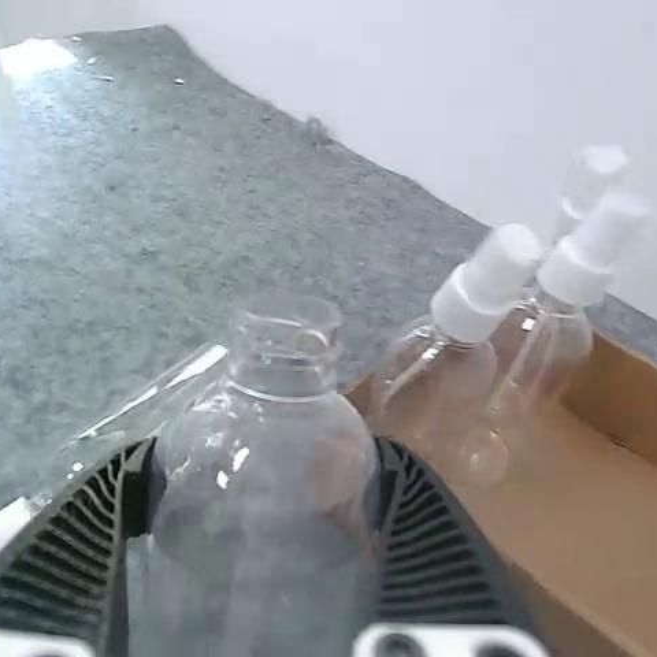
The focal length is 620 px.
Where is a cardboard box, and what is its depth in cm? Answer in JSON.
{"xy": [587, 527], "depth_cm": 28.4}
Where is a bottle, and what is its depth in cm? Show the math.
Position in the image: (266, 466)
Endpoints: (154, 469), (377, 488)
Span in pixels = sqrt((377 - 154)^2 + (488 - 469)^2) = 224 px
True span: about 4.3 cm
Depth = focal length * true span / span in pixels = 620 * 4.3 / 224 = 11.9 cm
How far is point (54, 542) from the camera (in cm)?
9.3
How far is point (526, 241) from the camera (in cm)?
20.0
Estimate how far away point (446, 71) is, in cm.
46.1
